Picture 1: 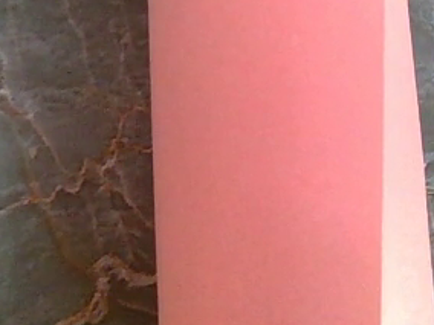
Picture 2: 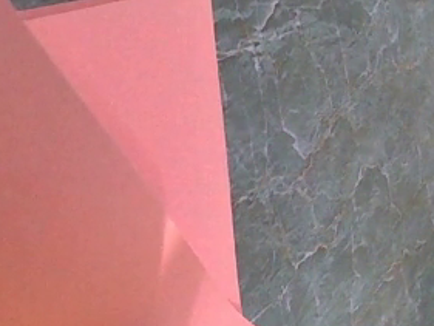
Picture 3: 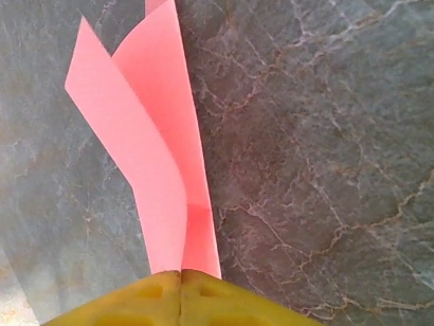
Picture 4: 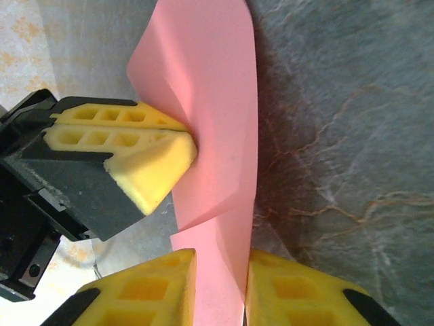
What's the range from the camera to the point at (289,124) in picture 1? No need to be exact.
6cm.
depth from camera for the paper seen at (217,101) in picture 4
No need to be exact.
11cm.
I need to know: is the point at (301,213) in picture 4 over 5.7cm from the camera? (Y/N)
Y.
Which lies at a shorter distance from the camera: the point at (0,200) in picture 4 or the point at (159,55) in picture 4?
The point at (0,200) in picture 4.
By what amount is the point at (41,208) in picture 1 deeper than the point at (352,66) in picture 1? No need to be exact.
3cm.
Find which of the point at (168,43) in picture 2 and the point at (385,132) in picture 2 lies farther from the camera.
The point at (385,132) in picture 2.
